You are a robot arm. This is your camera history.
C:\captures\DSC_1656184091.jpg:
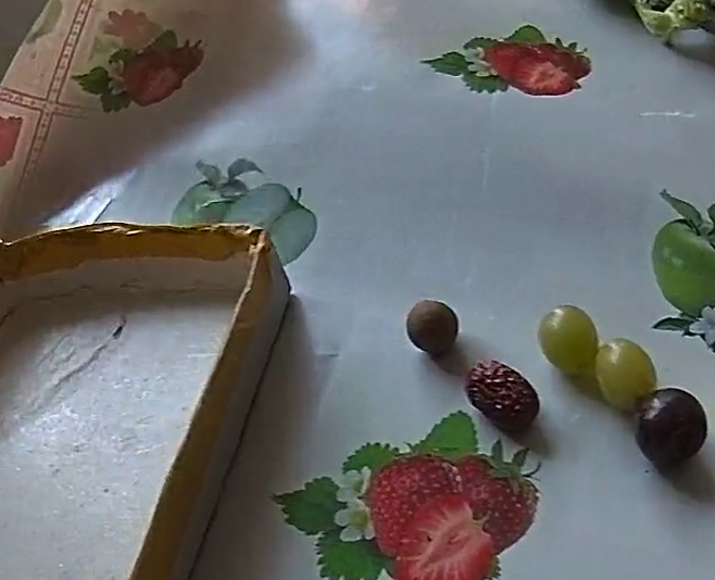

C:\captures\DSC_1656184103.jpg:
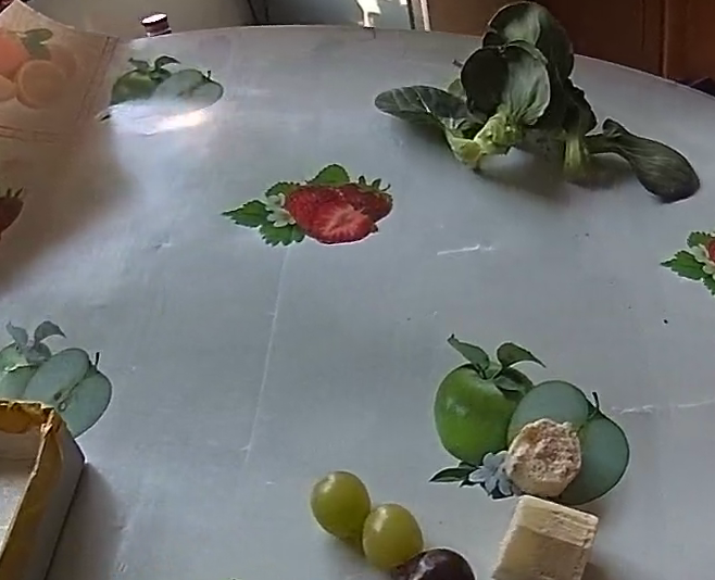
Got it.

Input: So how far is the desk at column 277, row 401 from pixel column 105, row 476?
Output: 8.9 centimeters or so.
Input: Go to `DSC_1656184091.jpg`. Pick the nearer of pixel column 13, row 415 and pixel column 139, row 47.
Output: Pixel column 13, row 415, I think.
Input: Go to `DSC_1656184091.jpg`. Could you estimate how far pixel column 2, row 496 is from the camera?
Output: The camera is 26.4 centimeters from pixel column 2, row 496.
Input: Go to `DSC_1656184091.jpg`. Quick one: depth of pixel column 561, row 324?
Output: About 25.2 centimeters from the camera.
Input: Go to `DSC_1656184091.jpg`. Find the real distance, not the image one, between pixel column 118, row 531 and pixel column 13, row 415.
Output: roughly 10.6 centimeters
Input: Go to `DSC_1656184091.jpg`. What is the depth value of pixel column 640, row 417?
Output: Roughly 22.1 centimeters.
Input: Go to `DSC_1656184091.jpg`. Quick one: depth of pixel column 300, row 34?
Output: Roughly 43.1 centimeters.
